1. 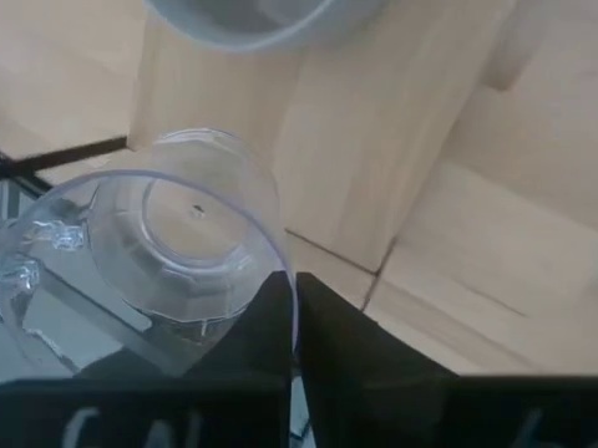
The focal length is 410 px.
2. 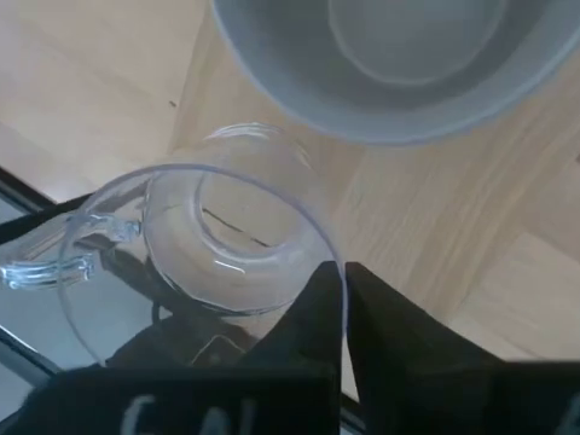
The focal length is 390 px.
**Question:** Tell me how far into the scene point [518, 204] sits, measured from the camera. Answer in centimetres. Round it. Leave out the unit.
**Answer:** 19

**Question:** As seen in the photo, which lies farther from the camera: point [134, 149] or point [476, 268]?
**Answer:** point [134, 149]

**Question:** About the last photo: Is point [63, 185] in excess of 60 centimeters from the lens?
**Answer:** No.

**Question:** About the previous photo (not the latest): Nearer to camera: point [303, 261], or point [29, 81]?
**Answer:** point [303, 261]

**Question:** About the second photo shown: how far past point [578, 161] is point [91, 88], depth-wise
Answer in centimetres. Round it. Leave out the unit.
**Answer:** 10

